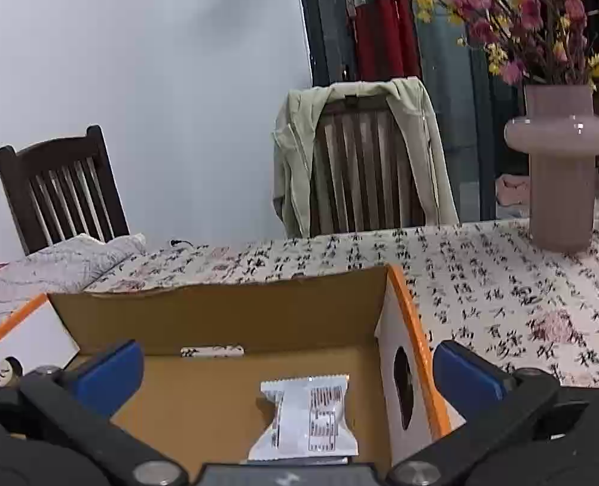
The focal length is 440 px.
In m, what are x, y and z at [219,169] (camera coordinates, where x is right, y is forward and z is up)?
(-0.340, 1.861, 0.314)

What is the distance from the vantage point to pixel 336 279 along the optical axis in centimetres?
34.3

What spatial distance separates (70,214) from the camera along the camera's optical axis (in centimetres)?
102.3

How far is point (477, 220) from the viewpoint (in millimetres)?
2112

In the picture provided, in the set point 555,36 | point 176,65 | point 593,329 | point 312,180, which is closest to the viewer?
point 593,329

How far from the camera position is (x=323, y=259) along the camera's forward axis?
1.849 ft

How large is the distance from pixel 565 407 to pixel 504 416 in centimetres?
1.8

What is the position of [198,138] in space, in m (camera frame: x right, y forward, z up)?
(-0.426, 1.809, 0.439)

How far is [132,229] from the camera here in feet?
4.506

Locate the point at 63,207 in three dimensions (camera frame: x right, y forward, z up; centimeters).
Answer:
(-59.0, 99.8, 8.8)

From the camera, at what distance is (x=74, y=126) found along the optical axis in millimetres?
1090

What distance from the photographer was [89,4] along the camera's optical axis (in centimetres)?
113.1

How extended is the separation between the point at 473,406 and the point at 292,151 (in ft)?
4.182

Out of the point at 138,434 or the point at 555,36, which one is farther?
the point at 555,36

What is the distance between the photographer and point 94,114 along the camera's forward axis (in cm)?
118.4

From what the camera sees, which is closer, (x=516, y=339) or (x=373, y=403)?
(x=373, y=403)

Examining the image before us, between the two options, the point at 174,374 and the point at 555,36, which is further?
the point at 555,36

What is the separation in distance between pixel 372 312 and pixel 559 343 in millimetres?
158

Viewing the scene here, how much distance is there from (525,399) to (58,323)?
1.347 ft

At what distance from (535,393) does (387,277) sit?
0.857ft

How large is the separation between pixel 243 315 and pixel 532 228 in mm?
380

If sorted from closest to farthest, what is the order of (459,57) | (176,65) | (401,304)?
1. (401,304)
2. (176,65)
3. (459,57)

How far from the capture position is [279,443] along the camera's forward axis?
0.241m
